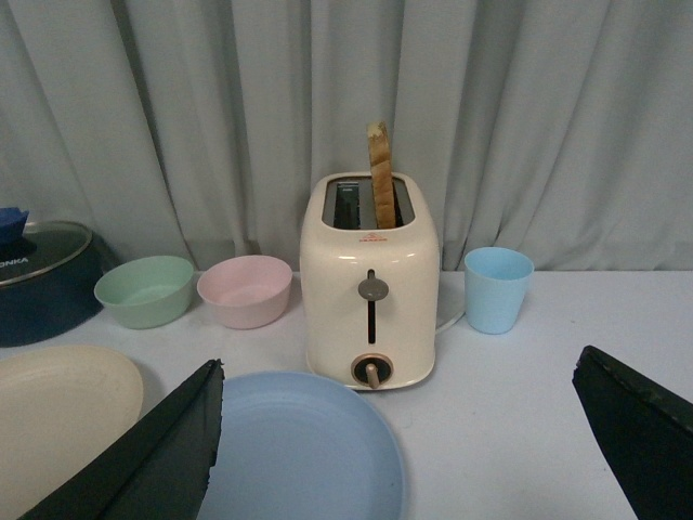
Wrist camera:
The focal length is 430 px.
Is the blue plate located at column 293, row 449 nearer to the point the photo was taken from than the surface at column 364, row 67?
yep
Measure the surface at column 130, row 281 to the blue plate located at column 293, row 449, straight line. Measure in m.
approximately 0.349 meters
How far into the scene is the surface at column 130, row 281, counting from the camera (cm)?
approximately 58.1 centimeters
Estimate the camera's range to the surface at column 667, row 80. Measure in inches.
approximately 18.5 inches
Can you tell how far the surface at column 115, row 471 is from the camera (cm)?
approximately 6.6 centimeters
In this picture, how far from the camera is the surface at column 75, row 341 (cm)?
approximately 51.6 centimeters
